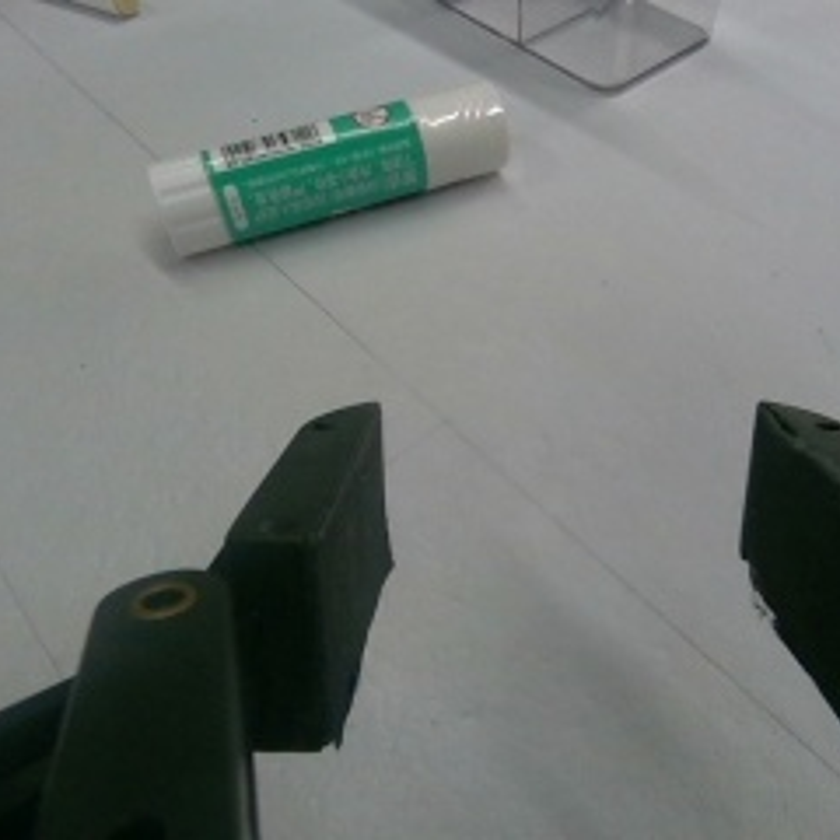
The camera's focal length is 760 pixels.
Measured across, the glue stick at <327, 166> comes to 1 inch.
